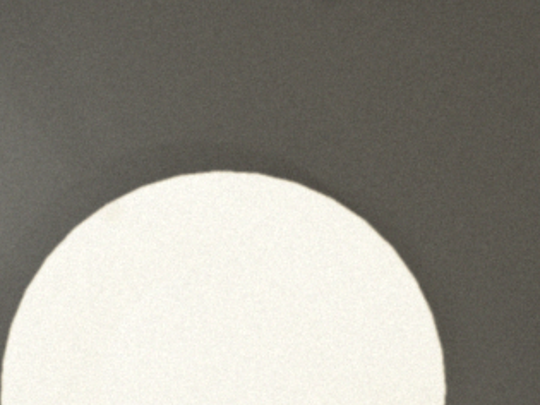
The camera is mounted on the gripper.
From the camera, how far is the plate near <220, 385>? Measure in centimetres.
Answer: ~28.2 cm
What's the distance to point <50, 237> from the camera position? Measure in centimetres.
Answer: ~27.7 cm
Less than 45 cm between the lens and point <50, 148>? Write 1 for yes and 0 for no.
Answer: 1
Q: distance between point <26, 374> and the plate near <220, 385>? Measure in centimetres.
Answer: ~9.9 cm
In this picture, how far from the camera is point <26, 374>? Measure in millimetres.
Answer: ~252 mm
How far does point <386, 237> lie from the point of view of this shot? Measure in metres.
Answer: ~0.305 m
